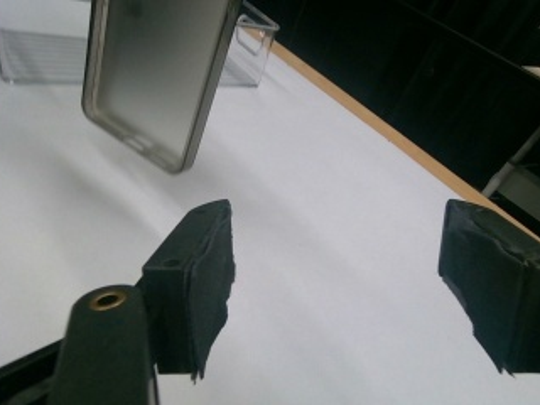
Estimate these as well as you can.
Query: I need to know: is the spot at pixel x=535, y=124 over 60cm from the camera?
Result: yes
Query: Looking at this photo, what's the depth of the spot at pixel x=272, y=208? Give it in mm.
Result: 287mm
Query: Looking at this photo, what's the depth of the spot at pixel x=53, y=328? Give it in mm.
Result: 175mm
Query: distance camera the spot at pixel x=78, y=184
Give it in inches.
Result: 9.6in
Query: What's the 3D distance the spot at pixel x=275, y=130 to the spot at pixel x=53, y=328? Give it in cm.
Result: 26.6cm
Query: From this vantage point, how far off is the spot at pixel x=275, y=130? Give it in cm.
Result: 38.2cm
